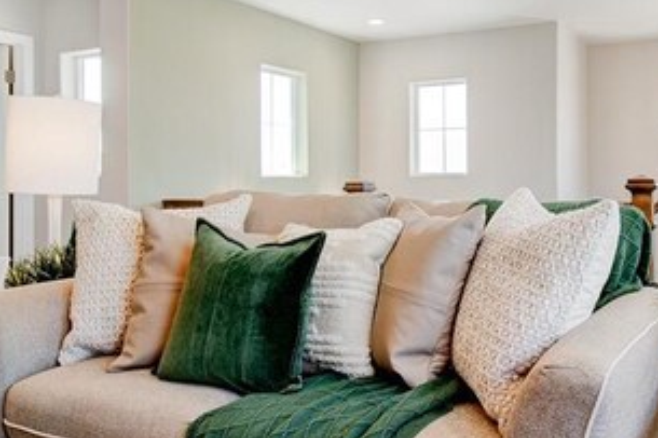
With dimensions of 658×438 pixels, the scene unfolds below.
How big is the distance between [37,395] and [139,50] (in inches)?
120

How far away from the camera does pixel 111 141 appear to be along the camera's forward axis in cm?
458

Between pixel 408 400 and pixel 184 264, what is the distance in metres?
0.88

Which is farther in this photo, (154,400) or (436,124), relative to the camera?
(436,124)

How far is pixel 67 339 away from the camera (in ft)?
7.16

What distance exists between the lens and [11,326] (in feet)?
6.87

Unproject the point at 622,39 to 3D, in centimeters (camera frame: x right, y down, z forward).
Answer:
(298, -182, 616)

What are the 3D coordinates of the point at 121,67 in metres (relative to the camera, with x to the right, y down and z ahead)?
(-1.30, -0.99, 4.49)

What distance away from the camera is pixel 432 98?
6.41 metres

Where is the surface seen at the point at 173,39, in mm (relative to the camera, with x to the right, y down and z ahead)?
(-1046, -1266, 4785)

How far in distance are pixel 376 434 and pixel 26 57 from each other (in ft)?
16.1

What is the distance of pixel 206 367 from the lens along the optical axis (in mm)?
1830

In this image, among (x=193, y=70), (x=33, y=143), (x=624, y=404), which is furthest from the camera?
(x=193, y=70)

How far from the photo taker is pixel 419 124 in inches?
255

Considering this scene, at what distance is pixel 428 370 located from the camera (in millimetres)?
1695

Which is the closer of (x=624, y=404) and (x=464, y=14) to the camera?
(x=624, y=404)

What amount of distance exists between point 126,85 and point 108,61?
236 mm

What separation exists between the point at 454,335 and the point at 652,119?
553cm

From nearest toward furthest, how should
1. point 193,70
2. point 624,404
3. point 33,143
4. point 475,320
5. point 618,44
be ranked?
point 624,404 → point 475,320 → point 33,143 → point 193,70 → point 618,44

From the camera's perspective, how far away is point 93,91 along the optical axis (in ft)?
17.6

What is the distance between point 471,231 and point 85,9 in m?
4.40

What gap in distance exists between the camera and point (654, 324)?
141 centimetres

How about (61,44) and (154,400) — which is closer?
(154,400)
